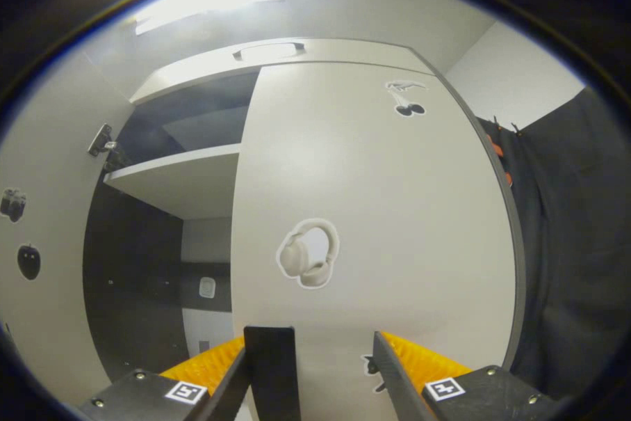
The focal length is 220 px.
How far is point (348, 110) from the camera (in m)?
0.177
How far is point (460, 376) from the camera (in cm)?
6.5
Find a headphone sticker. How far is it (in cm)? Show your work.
Pixel: (303, 269)
Opposite edges: (285, 235), (333, 266)
Size in pixels = √((333 − 285)² + (266 − 235)²) = 57 px
True size ≈ 4.2 cm
Depth = focal length × true size / size in pixels = 220 × 4.2 / 57 = 16.2 cm
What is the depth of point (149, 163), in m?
0.212
